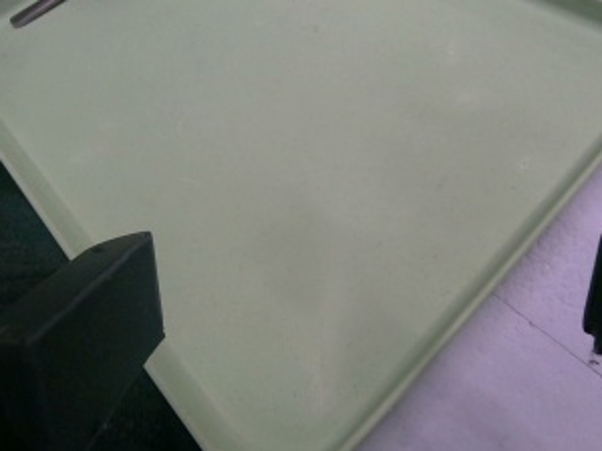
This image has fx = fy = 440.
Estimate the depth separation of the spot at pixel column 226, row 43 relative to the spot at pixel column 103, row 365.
Approximately 7.5 inches.
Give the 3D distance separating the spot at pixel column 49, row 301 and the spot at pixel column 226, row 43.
Approximately 9.1 inches.
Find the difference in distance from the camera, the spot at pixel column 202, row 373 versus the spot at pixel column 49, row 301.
Approximately 4.2 inches.
